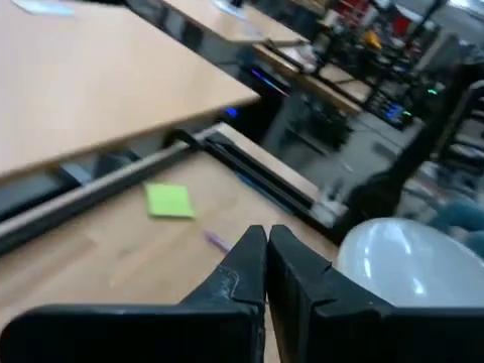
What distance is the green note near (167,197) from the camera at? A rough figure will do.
~58 cm.
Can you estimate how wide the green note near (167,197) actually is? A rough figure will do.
~8 cm.
